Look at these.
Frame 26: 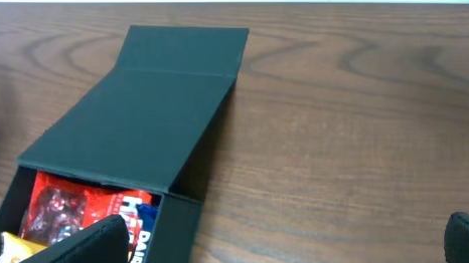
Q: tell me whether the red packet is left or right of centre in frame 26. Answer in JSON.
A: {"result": "left"}
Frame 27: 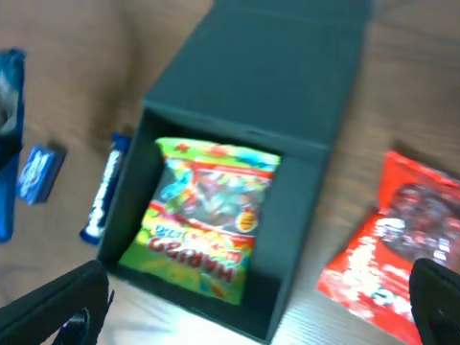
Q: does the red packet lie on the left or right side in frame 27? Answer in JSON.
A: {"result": "right"}
